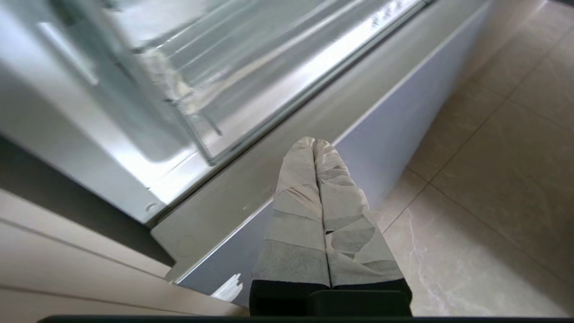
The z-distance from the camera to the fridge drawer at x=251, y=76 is 31.8 centimetres.
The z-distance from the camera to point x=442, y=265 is 98.4 centimetres.
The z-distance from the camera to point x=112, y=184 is 25.0 centimetres.
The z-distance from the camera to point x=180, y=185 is 30.6 centimetres.
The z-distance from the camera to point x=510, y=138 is 121.6 centimetres.
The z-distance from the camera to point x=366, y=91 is 37.4 centimetres.
